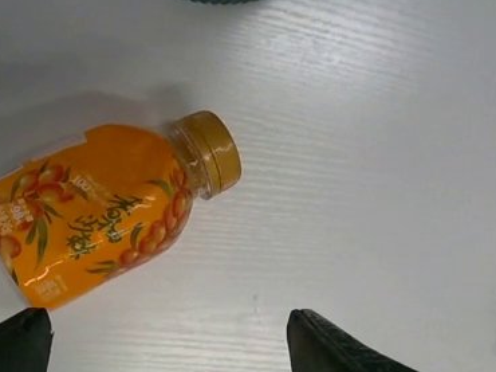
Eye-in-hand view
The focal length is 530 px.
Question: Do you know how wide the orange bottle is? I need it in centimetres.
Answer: 6.2cm

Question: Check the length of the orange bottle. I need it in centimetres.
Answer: 11.5cm

